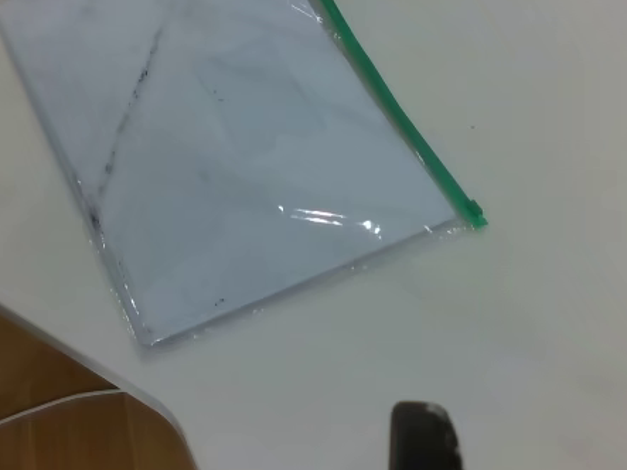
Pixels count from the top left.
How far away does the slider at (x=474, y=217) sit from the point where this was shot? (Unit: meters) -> ~0.568 m
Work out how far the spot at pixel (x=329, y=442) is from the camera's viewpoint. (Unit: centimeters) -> ~48.1 cm
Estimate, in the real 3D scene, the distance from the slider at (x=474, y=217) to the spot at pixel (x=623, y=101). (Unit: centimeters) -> ~15.9 cm
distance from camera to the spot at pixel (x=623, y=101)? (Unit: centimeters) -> ~63.3 cm
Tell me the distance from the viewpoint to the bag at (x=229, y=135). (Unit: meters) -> ~0.586 m
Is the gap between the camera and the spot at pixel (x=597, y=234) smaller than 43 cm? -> no
